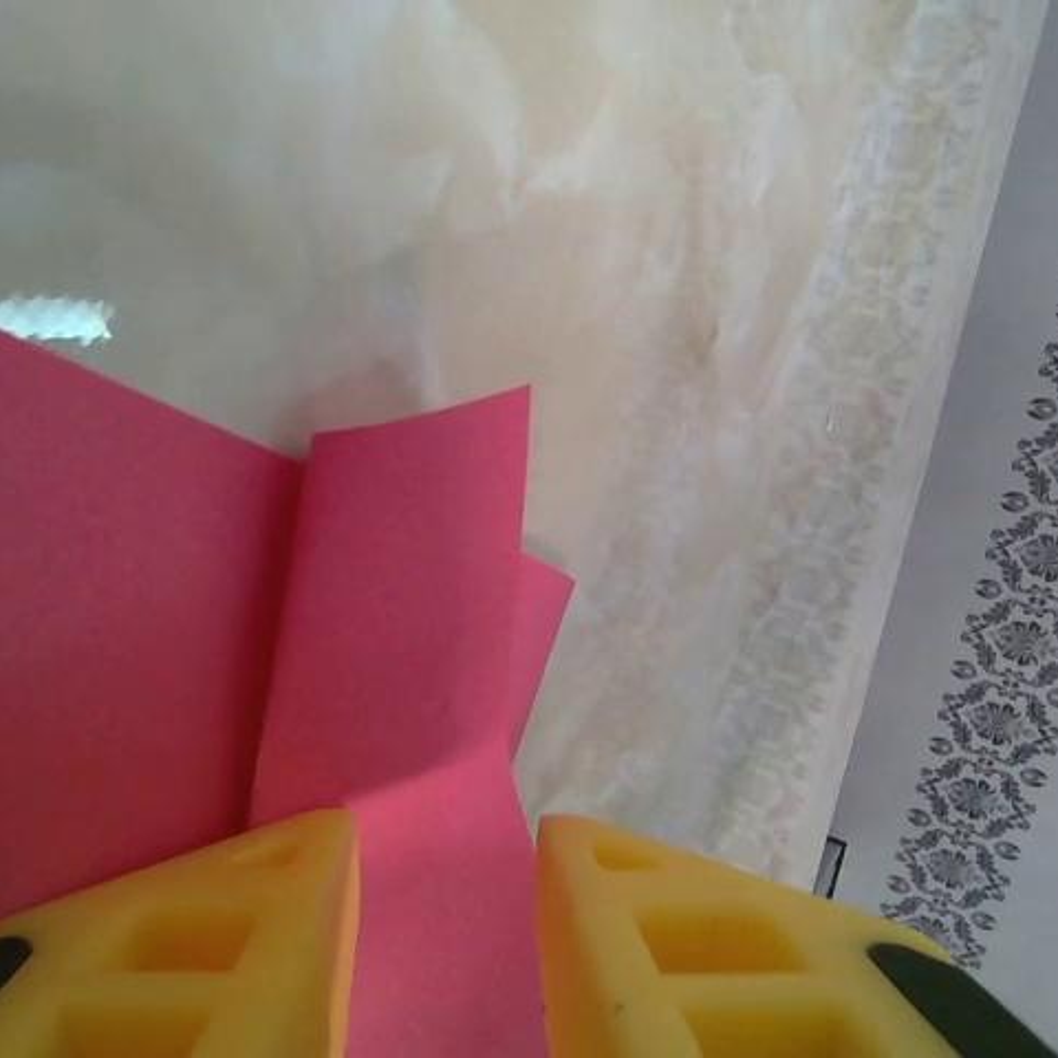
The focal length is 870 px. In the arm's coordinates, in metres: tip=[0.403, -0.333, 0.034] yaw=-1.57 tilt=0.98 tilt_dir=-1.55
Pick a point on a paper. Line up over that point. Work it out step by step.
Paper: pixel (104, 620)
Going straight down, the gripper lands at: (403, 829)
Offset right in the image ≈ -0.024 m
Offset up in the image ≈ 0.035 m
Image right, in the arm's axes = (cos(yaw), sin(yaw)) = (cos(-1.57), sin(-1.57)) = (0.001, -1.000)
Image up, in the arm's axes = (-sin(yaw), cos(yaw)) = (1.000, 0.001)
Move = offset right × image right + offset up × image up = -0.024 × (0.001, -1.000) + 0.035 × (1.000, 0.001) = (0.035, 0.024) m
Target = tip + move = (0.403, -0.333) + (0.035, 0.024) = (0.438, -0.309) m
Length of the move = √(0.035² + 0.024²) = 0.042 m
Lined up before moving (within 0.02 m)? 0.042 ≥ 0.02, so no
